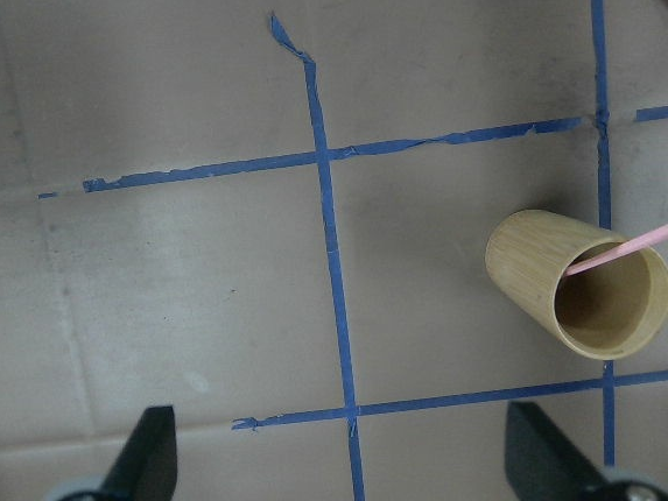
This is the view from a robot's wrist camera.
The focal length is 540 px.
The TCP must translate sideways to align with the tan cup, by 0.217 m right.
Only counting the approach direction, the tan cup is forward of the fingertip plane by 0.237 m.
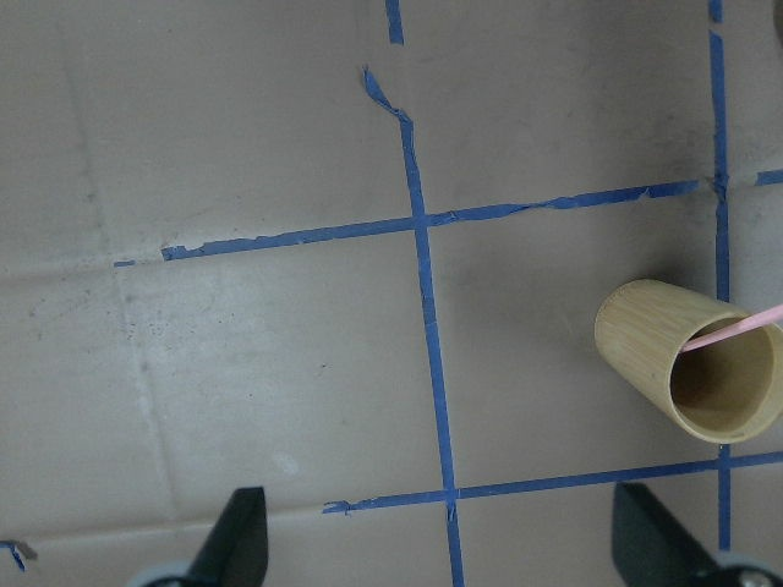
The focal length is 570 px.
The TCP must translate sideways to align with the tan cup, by 0.215 m right.
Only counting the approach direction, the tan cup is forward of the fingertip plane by 0.229 m.
